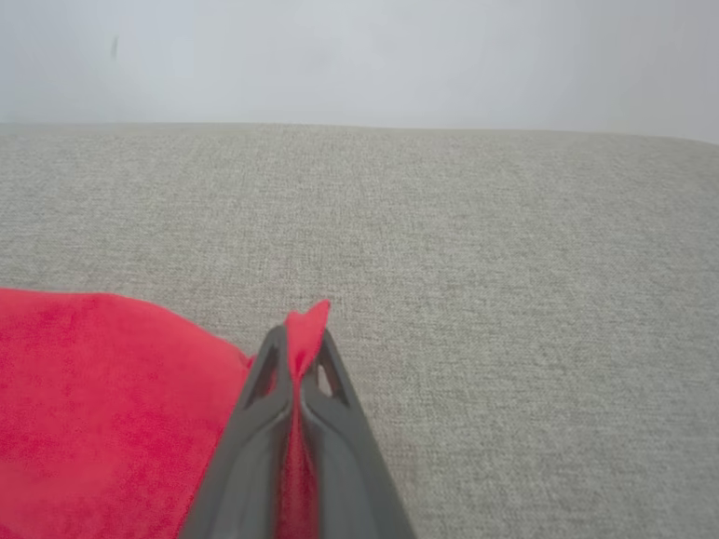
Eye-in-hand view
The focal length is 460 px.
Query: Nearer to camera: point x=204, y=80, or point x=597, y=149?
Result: Point x=597, y=149.
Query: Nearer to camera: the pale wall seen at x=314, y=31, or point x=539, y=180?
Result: Point x=539, y=180.
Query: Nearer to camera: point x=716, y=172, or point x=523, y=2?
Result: Point x=716, y=172.
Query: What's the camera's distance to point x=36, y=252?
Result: 16.4 cm.
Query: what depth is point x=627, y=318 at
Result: 16.4 cm.
